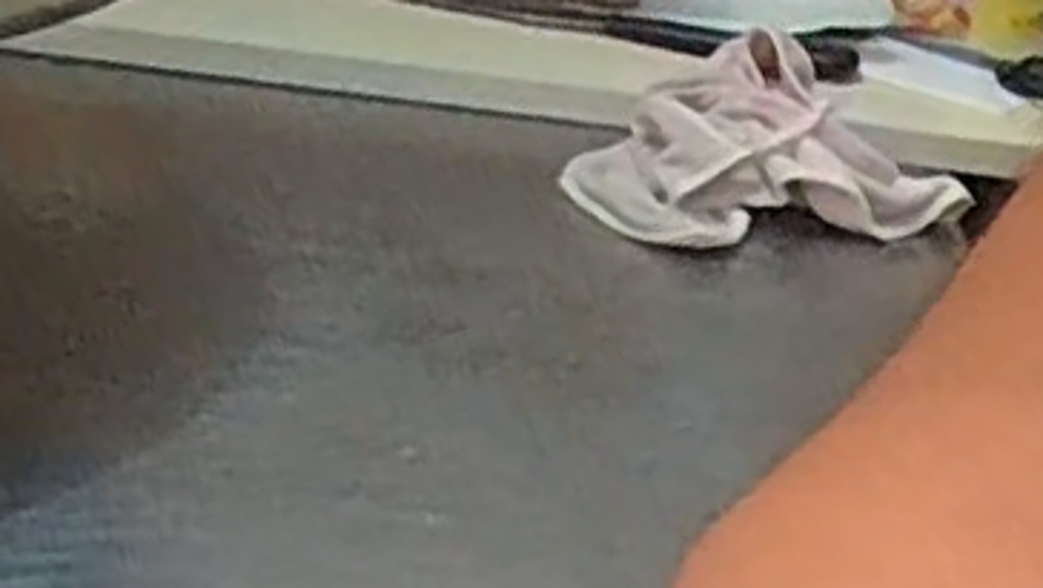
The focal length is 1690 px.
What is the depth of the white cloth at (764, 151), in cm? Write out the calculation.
Opposite edges: (558, 185), (963, 185)
Actual size ≈ 16.3 cm
Apparent size = 963 - 558 = 405 px
Distance = focal length * actual size / apparent size = 1690 * 16.3 / 405 = 68.0 cm
